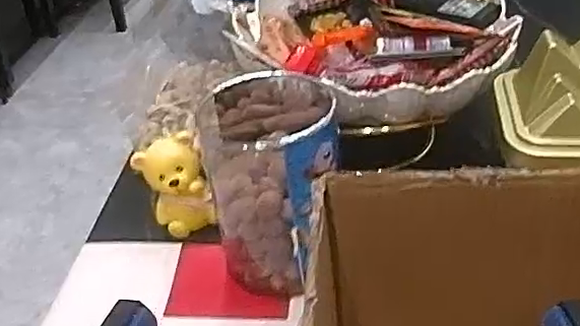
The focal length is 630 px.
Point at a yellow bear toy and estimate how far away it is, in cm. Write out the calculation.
Pixel: (167, 163)
Endpoints: (156, 140), (198, 228)
Size in the image = √((198 - 156)² + (228 - 140)²) = 98 px
Physical size ≈ 8.3 cm
Distance = focal length · physical size / size in the image = 630 · 8.3 / 98 = 53.4 cm
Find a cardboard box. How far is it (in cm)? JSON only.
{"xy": [433, 281], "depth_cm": 36.3}
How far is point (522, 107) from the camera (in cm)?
46.1
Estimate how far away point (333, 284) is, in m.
0.346
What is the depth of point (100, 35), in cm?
201.4
